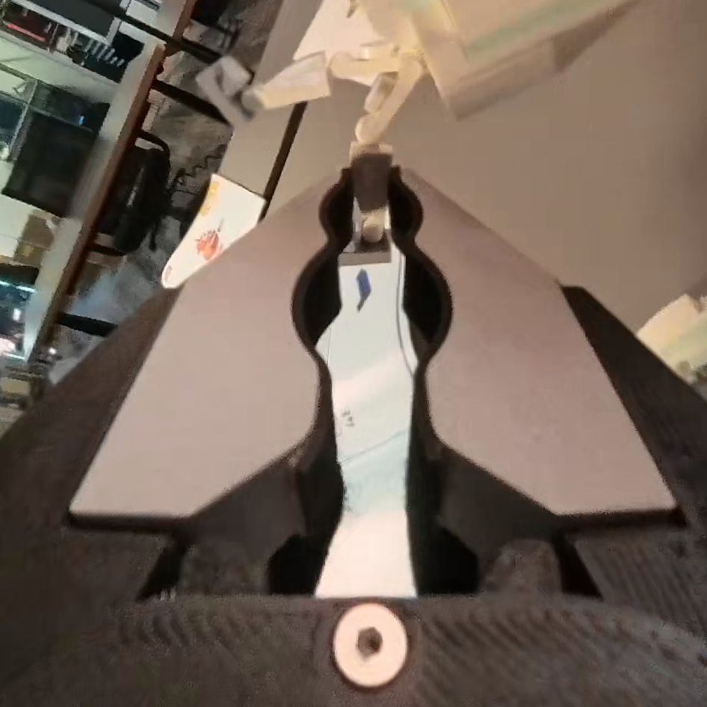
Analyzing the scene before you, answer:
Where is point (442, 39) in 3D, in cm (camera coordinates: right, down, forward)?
(1.8, -6.6, 11.2)

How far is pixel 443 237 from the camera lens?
105 mm

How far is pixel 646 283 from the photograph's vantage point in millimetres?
179

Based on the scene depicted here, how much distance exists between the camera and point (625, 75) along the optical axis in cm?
19.8

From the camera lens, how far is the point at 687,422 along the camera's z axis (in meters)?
0.076

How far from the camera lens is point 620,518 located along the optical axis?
68 millimetres

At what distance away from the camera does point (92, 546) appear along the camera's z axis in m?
0.067

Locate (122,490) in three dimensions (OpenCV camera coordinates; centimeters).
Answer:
(-2.5, 1.3, 7.2)

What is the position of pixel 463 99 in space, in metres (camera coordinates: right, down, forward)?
(0.024, -0.057, 0.121)

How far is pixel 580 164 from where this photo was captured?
0.683 ft

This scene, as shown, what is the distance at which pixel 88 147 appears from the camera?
2885 millimetres

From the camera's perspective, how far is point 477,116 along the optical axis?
0.864 ft
